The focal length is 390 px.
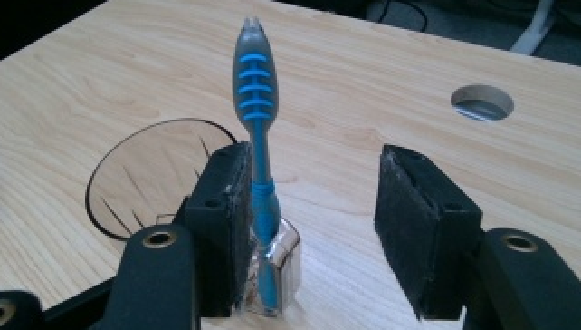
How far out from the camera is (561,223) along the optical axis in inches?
10.09

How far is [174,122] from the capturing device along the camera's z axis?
0.699 feet

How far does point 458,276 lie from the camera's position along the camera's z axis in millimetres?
77

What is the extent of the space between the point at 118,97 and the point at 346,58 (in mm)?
246

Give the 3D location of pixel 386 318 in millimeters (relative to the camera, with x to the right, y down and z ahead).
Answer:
(56, 89, 229)

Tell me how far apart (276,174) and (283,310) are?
120 millimetres

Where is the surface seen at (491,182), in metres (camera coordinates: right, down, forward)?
(0.144, 0.012, 0.284)

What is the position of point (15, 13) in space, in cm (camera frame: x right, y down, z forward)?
(-55.1, -30.3, 77.0)

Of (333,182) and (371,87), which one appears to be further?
(371,87)

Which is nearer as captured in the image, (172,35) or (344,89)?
(344,89)

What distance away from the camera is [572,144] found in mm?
299

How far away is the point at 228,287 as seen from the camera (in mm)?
77

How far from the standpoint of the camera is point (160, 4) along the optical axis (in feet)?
1.847

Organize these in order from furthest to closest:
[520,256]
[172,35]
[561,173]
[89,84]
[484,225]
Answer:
[172,35]
[89,84]
[561,173]
[484,225]
[520,256]

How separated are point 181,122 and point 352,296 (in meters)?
0.144

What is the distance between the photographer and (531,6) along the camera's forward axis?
63.83 inches

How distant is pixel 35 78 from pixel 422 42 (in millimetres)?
451

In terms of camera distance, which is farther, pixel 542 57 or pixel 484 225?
pixel 542 57

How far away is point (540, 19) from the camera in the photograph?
55.16 inches

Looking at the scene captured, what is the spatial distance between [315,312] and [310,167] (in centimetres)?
11.7

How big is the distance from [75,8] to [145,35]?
499 mm

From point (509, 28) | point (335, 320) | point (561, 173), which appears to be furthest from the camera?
point (509, 28)

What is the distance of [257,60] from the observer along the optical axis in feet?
0.338
